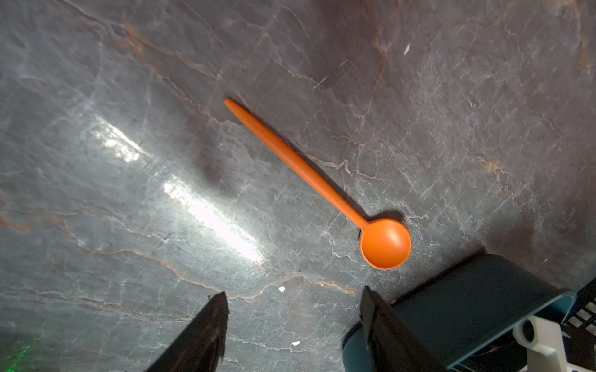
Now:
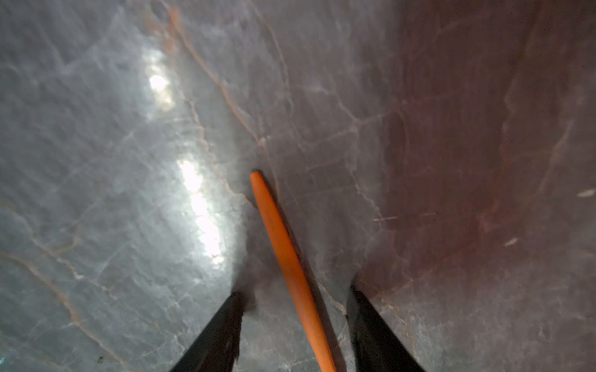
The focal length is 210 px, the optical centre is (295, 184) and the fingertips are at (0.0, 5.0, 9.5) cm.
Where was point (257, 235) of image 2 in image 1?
[251, 143]
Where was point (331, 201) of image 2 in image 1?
[281, 91]
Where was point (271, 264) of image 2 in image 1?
[272, 158]
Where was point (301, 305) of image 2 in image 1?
[307, 177]
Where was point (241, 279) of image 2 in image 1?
[260, 182]
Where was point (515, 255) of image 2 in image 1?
[416, 57]
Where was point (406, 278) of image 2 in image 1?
[359, 117]
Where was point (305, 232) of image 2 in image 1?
[278, 122]
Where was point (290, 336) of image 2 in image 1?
[313, 206]
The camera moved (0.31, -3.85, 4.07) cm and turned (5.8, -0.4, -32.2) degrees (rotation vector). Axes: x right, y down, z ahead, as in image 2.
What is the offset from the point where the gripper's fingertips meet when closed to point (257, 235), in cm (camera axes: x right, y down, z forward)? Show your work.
Same point in image 1: (251, 143)
Lens distortion: small
With the camera's turn undone = (251, 143) rotated by (-5.8, 0.4, 32.2) degrees = (276, 147)
Parallax in y = 147 - 235 = -88 px
Pixels from centre = 147 - 184 = -37 px
Depth = (focal length * move down - pixels from centre * move ahead) / parallax = (210 * (-3.85) - (-37) * 4.07) / (-88) = (-808.5 - (-150.59)) / (-88) = -657.91 / (-88) = 7.5 cm
Right of the camera = (x - centre x) * depth / focal length = (257 - 295) * 7.5 / 210 = -1.4 cm
Down from the camera = (y - centre y) * depth / focal length = (235 - 184) * 7.5 / 210 = 1.8 cm
From the fingertips = (right, down, depth) - fingertips = (-1.4, 1.8, 7.5) - (0.0, 5.0, 9.5) = (-1.4, -3.2, -2.0) cm
Between the fingers? no
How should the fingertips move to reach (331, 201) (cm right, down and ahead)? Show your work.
Same point in image 1: (281, 91)
Lens distortion: small, but non-square pixels can throw off triangulation
Depth by eye ≈ 7.7 cm
Right of the camera = (x - centre x) * depth / focal length = (331 - 295) * 7.7 / 210 = 1.3 cm
Down from the camera = (y - centre y) * depth / focal length = (201 - 184) * 7.7 / 210 = 0.6 cm
From the fingertips = (right, down, depth) - fingertips = (1.3, 0.6, 7.7) - (0.0, 5.0, 9.5) = (1.3, -4.4, -1.8) cm
Between the fingers? no
